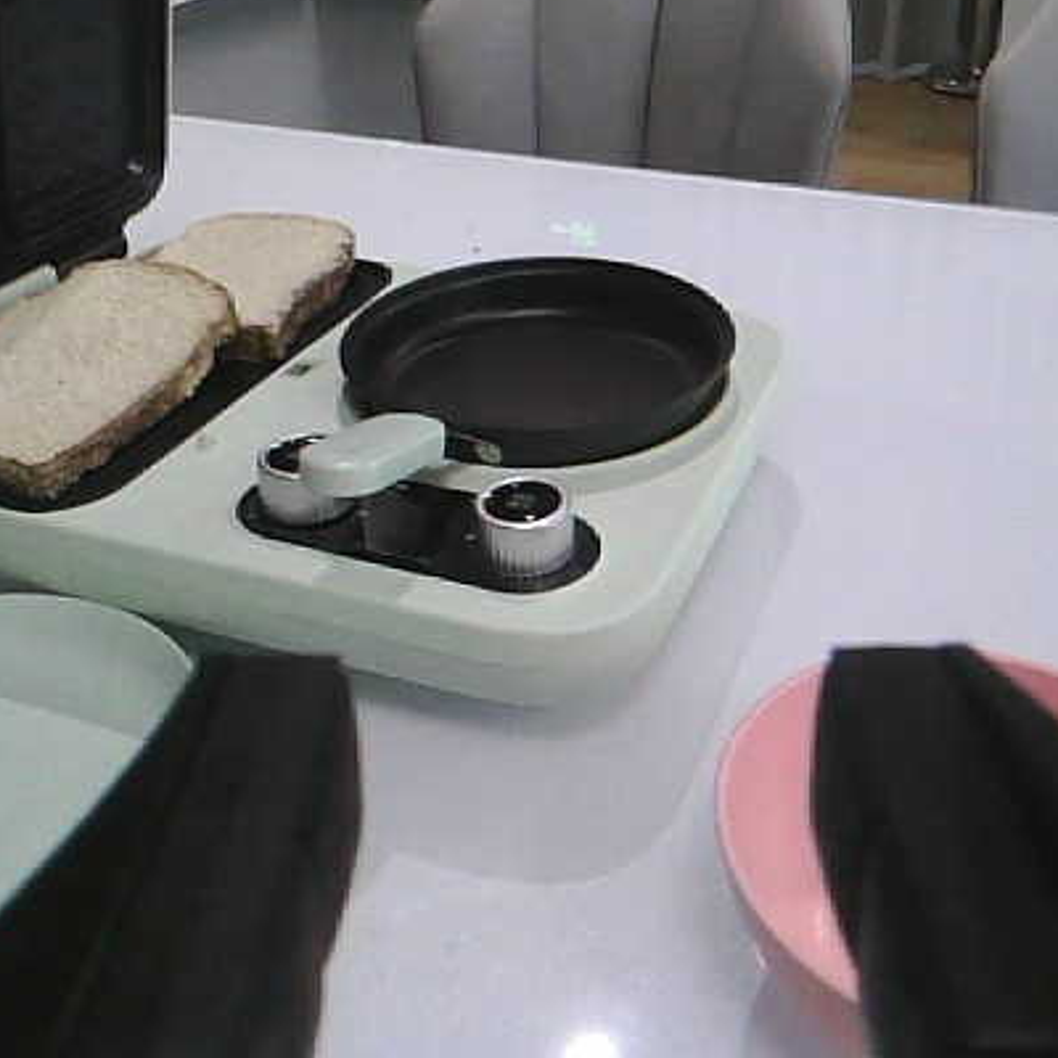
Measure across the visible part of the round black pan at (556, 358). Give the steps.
Actual size ≈ 15.7 cm
Edge pixels: (342, 361), (728, 361)
Size in pixels = 728 - 342 = 386 px
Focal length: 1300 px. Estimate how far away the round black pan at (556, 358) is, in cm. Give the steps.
Distance from the camera = focal length × actual size / size in pixels = 1300 × 15.7 / 386 = 52.9 cm
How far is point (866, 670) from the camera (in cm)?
10.5
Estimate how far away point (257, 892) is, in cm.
7.9
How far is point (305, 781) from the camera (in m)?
0.09
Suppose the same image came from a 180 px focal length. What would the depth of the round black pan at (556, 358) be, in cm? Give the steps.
Distance from the camera = focal length × actual size / size in pixels = 180 × 15.7 / 386 = 7.3 cm
